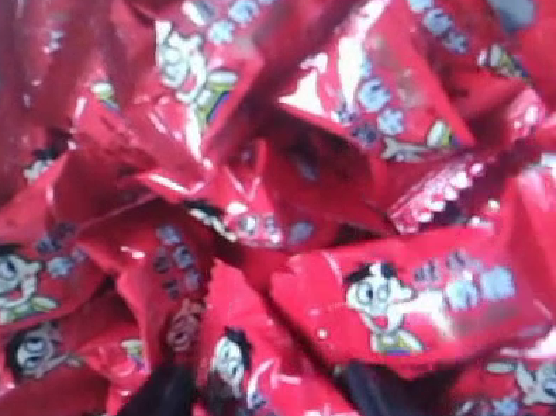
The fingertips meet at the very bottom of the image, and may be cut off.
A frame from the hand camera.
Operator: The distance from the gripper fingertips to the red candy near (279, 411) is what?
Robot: About 0.5 centimeters.
